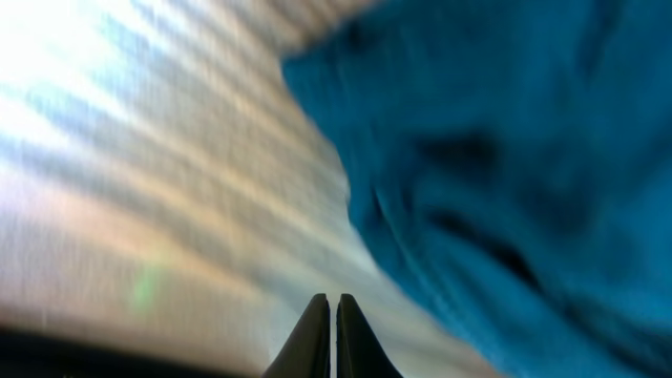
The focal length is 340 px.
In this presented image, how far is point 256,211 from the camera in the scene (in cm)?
12.3

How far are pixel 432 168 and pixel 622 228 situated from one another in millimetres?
92

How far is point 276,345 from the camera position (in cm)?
19.7

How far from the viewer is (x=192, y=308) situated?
16.3cm

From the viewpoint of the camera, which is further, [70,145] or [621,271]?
[621,271]

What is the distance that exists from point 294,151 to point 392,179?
1.36 inches

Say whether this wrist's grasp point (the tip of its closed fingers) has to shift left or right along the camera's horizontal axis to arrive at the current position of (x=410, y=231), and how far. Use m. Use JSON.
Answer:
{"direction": "right", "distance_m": 0.029}

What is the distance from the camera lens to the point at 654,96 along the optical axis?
104mm

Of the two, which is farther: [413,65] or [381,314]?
[381,314]

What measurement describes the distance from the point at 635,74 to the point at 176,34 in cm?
12.7

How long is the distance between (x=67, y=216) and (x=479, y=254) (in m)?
0.158

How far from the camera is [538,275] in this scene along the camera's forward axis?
0.509ft

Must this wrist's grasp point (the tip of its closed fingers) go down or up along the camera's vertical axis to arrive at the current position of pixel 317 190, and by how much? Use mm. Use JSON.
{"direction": "up", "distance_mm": 33}

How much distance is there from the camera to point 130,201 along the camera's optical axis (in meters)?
0.115

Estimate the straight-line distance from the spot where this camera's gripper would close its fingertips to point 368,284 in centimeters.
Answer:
6.9

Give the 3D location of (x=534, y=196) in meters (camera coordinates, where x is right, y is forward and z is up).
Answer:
(0.075, 0.128, -0.003)

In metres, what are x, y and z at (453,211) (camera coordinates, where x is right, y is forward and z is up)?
(0.044, 0.128, -0.008)

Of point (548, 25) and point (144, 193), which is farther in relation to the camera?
point (144, 193)

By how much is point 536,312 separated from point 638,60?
125 mm

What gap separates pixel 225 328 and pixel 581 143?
0.179 metres

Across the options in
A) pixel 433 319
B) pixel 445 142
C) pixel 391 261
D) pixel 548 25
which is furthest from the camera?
pixel 433 319

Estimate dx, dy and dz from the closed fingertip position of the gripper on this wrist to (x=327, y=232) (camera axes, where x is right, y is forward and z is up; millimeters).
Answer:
(-3, 39, 17)

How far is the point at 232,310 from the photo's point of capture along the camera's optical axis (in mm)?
168

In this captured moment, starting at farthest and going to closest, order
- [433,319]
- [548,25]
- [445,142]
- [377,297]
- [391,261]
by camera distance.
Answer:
[433,319], [377,297], [391,261], [445,142], [548,25]

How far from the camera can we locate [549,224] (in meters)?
0.138

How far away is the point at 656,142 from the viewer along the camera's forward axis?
4.52 inches

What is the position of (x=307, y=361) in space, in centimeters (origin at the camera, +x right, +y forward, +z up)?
(-0.5, 6.0, -3.0)
